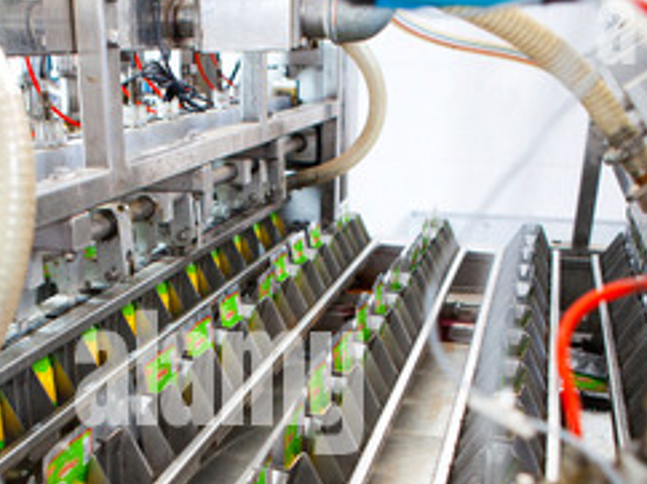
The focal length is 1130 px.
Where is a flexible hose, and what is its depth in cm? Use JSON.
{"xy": [570, 78], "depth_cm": 143.7}
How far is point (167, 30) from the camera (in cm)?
195.4
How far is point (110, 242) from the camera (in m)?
1.949
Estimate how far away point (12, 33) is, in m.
1.593
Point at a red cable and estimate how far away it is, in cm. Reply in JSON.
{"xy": [578, 316], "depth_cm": 98.0}
